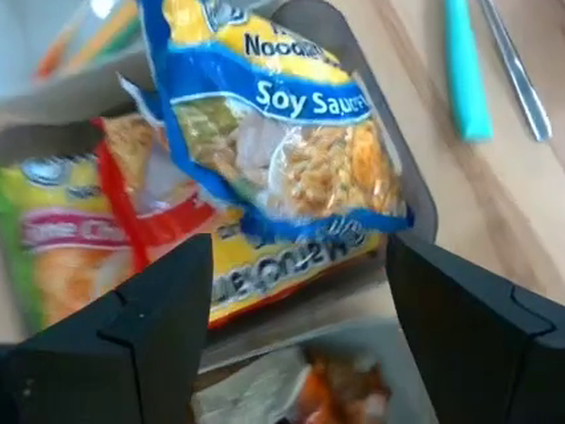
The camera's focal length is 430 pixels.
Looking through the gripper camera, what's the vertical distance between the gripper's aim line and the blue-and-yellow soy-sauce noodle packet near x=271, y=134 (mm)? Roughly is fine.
up by 18 millimetres

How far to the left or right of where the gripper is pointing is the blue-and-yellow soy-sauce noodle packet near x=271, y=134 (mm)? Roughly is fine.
left by 9 millimetres

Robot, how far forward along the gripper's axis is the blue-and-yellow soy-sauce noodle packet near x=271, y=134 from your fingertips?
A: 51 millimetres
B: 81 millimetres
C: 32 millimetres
A

